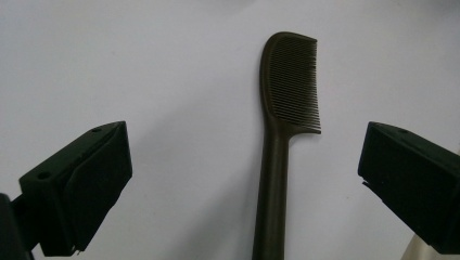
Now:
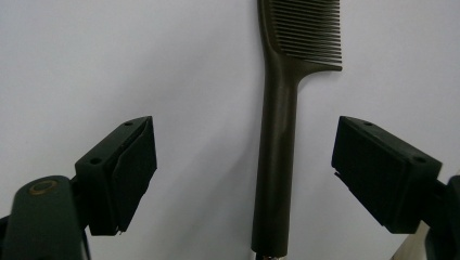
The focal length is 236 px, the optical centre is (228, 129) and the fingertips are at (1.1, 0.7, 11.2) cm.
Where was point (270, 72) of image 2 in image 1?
[268, 129]
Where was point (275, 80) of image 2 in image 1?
[271, 135]
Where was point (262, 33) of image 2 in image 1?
[262, 103]
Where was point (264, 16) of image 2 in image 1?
[264, 92]
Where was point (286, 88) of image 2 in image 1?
[281, 141]
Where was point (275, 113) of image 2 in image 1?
[272, 159]
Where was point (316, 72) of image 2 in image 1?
[302, 133]
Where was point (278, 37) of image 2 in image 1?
[274, 106]
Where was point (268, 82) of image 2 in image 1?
[266, 137]
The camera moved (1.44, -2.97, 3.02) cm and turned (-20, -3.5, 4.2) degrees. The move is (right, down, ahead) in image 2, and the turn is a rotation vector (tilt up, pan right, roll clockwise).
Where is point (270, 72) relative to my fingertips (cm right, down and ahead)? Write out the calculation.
Match in image 1: (268, 129)
Lens distortion: small
Corrected for the turn = (268, 129) rotated by (20, 3.5, -4.2) degrees = (283, 39)
Parallax in y = 39 - 72 = -33 px
Pixels from centre = 39 - 129 = -90 px
Depth = (focal length * move down - pixels from centre * move ahead) / parallax = (236 * (-2.97) - (-90) * 3.02) / (-33) = (-700.92 - (-271.8)) / (-33) = -429.12 / (-33) = 13.0 cm
Right of the camera = (x - centre x) * depth / focal length = (270 - 228) * 13.0 / 236 = 2.3 cm
Down from the camera = (y - centre y) * depth / focal length = (72 - 129) * 13.0 / 236 = -3.1 cm
From the fingertips = (right, down, depth) - fingertips = (2.3, -3.1, 13.0) - (1.1, 0.7, 11.2) = (1.2, -3.8, 1.8) cm
Is that point where the fingertips would close? no
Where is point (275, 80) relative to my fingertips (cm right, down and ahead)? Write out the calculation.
Match in image 1: (271, 135)
Lens distortion: small
Corrected for the turn = (271, 135) rotated by (20, 3.5, -4.2) degrees = (286, 45)
Parallax in y = 45 - 80 = -35 px
Pixels from centre = 45 - 129 = -84 px
Depth = (focal length * move down - pixels from centre * move ahead) / parallax = (236 * (-2.97) - (-84) * 3.02) / (-35) = (-700.92 - (-253.68)) / (-35) = -447.24 / (-35) = 12.8 cm
Right of the camera = (x - centre x) * depth / focal length = (275 - 228) * 12.8 / 236 = 2.5 cm
Down from the camera = (y - centre y) * depth / focal length = (80 - 129) * 12.8 / 236 = -2.7 cm
From the fingertips = (right, down, depth) - fingertips = (2.5, -2.7, 12.8) - (1.1, 0.7, 11.2) = (1.4, -3.4, 1.6) cm
Is that point where the fingertips would close? no
